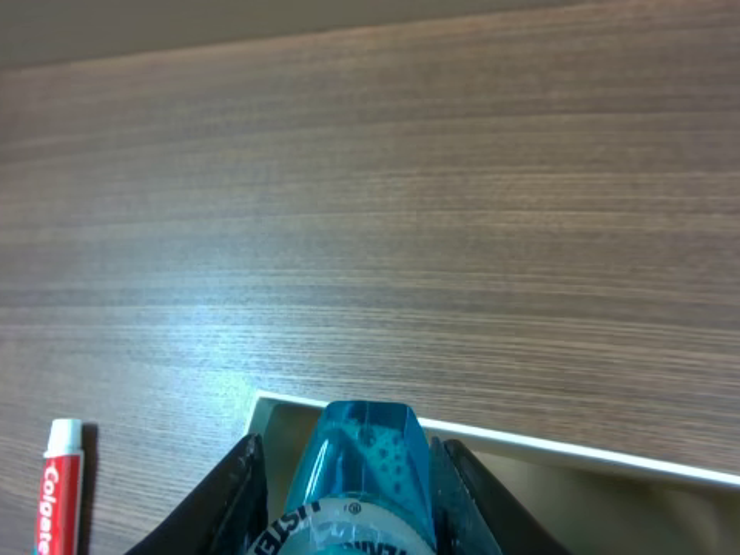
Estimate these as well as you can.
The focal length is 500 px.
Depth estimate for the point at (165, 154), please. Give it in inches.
15.6 in
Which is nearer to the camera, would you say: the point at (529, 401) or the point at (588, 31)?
the point at (529, 401)
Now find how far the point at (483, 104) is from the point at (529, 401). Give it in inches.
7.8 in
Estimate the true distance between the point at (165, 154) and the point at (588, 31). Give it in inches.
12.8 in
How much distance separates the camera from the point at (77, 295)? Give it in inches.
14.4 in
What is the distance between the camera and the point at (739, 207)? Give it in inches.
10.6 in
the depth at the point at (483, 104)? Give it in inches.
13.3 in
